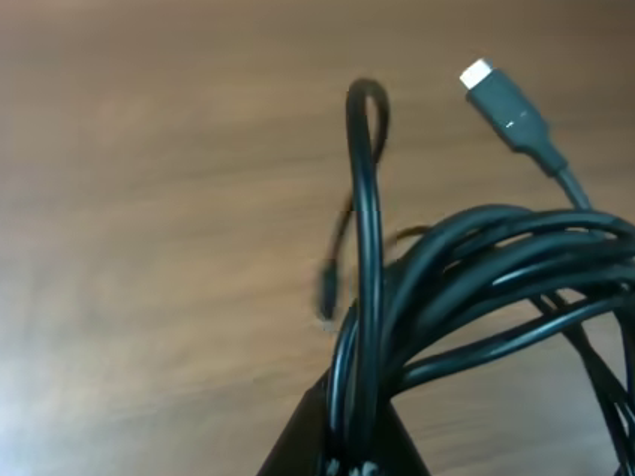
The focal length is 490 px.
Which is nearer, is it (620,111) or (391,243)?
(391,243)

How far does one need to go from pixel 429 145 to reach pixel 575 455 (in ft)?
0.831

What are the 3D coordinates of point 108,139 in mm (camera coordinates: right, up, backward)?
(-160, 76, -385)

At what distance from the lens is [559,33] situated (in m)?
0.477

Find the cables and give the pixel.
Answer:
[545, 295]

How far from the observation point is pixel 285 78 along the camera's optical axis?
424mm

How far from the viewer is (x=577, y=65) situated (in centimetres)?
46.0

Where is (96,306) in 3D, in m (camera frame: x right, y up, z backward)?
(-0.145, -0.045, -0.329)

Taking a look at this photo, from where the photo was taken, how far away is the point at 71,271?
338 mm

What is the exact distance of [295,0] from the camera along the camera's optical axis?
1.533 feet

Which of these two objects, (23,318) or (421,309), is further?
(23,318)

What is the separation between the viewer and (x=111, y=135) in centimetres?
38.7

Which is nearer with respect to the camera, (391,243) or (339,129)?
(391,243)

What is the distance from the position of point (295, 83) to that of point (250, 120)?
2.19 inches

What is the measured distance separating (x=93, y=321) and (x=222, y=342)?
0.084m

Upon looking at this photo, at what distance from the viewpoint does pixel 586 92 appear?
445 mm

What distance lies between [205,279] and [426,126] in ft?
0.729

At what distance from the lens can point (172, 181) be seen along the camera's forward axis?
37.3cm
